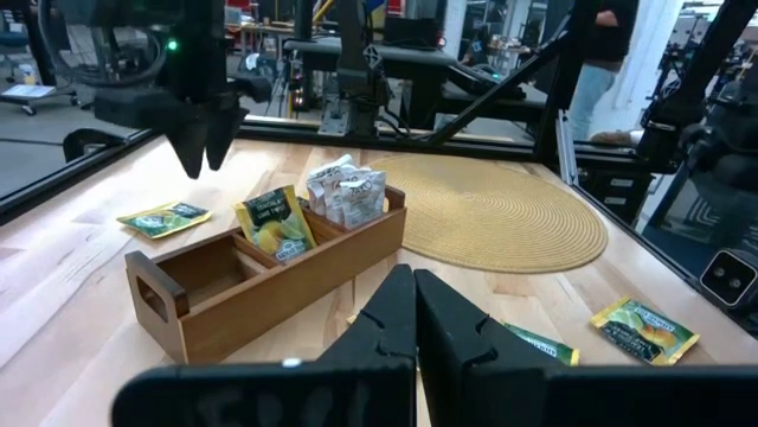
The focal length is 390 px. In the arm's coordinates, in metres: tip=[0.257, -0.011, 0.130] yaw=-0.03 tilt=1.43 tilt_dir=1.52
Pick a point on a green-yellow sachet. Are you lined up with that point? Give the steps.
Green-yellow sachet: pixel (275, 223)
Going straight down, the gripper lands: below the picture
Error right in the picture ≈ -0.098 m
Error up in the picture ≈ 0.219 m
Picture right, in the arm's axes = (cos(yaw), sin(yaw)) = (cos(-0.03), sin(-0.03)) = (1.000, -0.030)
Picture up, in the arm's axes = (-sin(yaw), cos(yaw)) = (0.030, 1.000)
Move = error right * picture right + error up * picture up = -0.098 * (1.000, -0.030) + 0.219 * (0.030, 1.000) = (-0.091, 0.222) m
Goal = tip + move = (0.257, -0.011) + (-0.091, 0.222) = (0.166, 0.211) m
Length of the move = sqrt((-0.091)^2 + 0.222^2) = 0.240 m
Lined up (within 0.02 m)? 0.240 >= 0.02, so no
